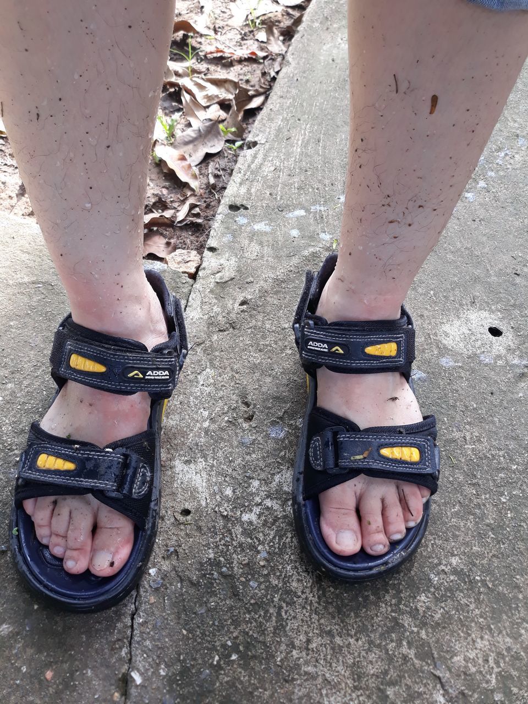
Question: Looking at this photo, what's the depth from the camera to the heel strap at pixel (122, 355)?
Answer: I'd say 473 millimeters.

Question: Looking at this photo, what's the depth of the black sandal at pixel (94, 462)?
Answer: I'd say 464 millimeters.

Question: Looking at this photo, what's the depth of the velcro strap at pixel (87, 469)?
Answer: I'd say 462 millimeters.

